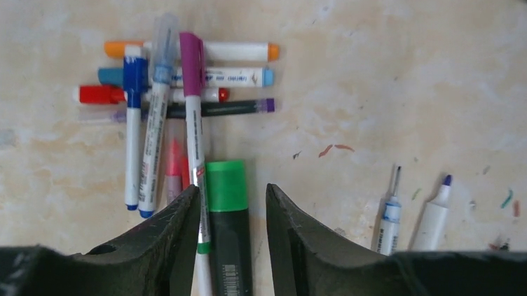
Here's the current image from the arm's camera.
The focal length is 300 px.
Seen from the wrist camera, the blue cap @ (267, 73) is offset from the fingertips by 2.1 cm to the right.
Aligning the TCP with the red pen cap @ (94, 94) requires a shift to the left.
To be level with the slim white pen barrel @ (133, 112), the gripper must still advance 6.7 cm.
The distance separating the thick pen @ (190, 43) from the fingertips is 10.1 cm.
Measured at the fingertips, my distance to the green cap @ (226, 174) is 4.6 cm.
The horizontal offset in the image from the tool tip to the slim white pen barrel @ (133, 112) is 6.8 cm to the left.
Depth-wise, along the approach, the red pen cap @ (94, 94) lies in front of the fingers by 8.5 cm.
